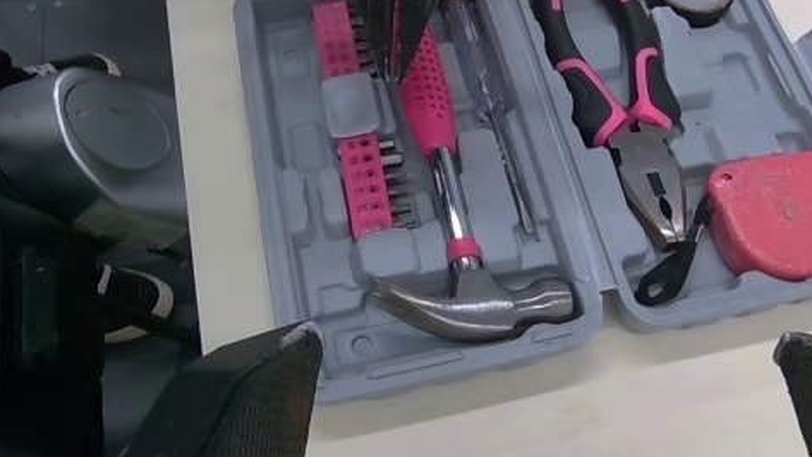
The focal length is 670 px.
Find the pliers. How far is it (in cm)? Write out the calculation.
Location: (637, 133)
Edges: (576, 122), (669, 86)
Apparent span = sqrt((669 - 576)**2 + (122 - 86)**2) = 100 px
Real span ~ 4.5 cm
Distance = focal length * real span / apparent span = 670 * 4.5 / 100 = 30.1 cm
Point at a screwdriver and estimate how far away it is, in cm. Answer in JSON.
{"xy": [459, 9], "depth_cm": 31.3}
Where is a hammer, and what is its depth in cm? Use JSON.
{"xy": [478, 313], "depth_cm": 25.3}
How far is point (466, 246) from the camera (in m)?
0.260
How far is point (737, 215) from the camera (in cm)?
27.4
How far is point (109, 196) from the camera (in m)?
0.355
